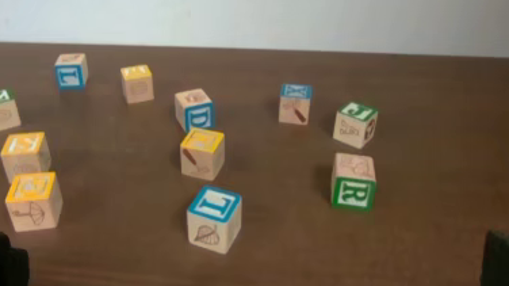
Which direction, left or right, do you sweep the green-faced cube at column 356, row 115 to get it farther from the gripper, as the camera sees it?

Right.

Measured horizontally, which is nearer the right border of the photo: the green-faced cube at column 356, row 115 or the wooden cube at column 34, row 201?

The green-faced cube.

